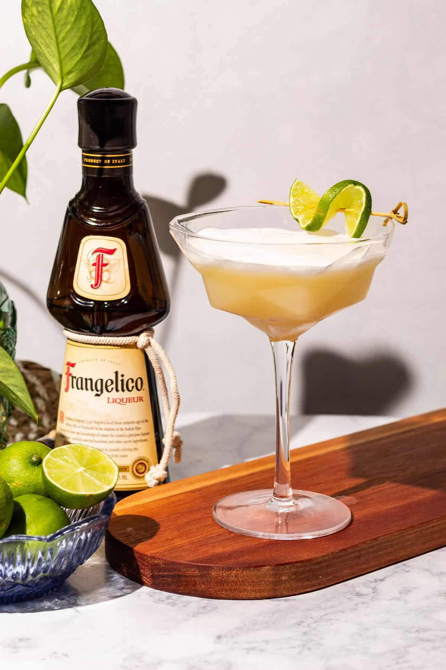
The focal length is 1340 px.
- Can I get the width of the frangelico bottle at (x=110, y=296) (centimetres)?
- ~7.9 centimetres
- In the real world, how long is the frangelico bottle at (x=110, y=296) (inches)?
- ~10.4 inches
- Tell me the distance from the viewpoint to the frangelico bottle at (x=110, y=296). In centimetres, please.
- ~86.6 centimetres
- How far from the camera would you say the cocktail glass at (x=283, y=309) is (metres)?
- ~0.768 metres
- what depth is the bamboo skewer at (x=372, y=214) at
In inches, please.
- ~31.0 inches
